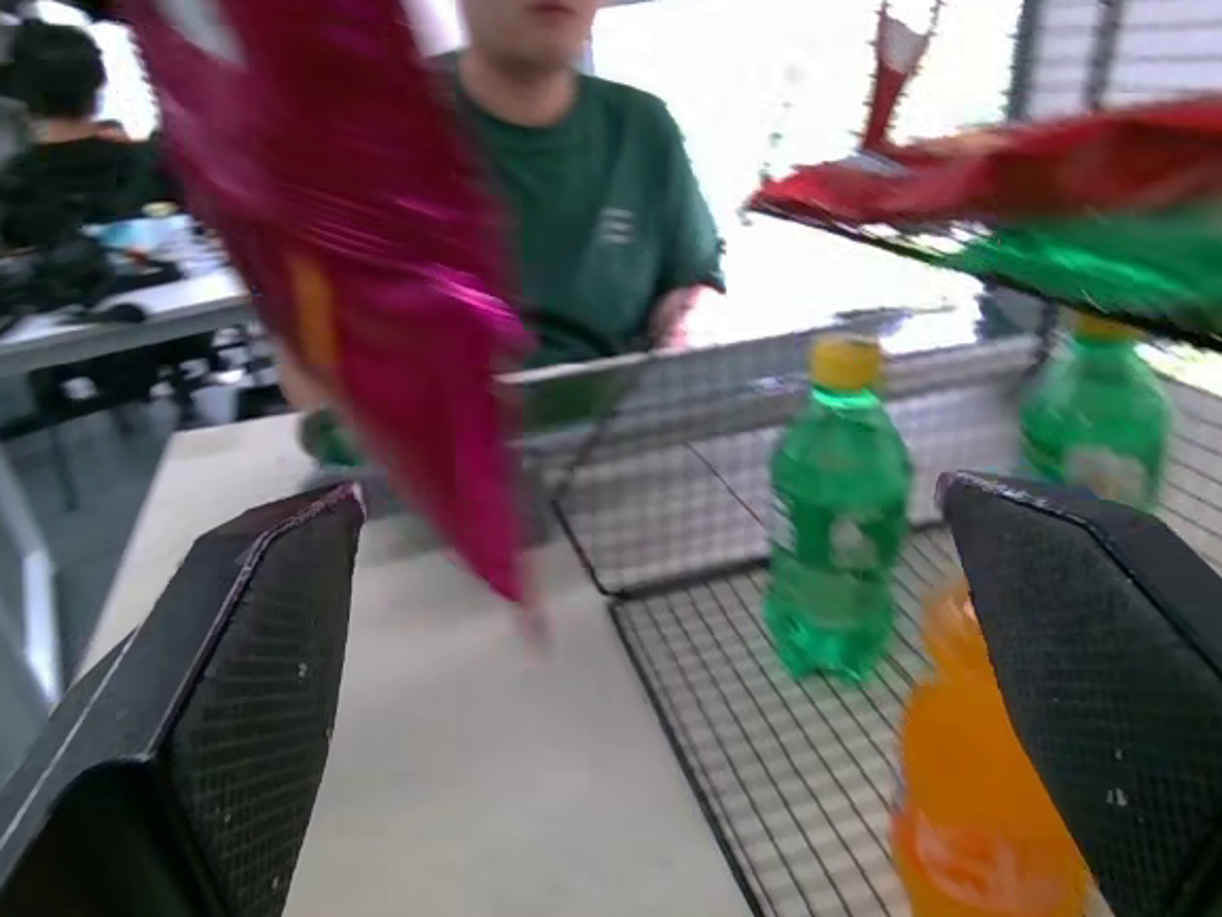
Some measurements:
the green shirt near <613, 223> camera range	87.0 cm
the green bottle near <841, 464> z distance from camera	33.5 cm
width of the green bottle near <841, 464>	5.2 cm
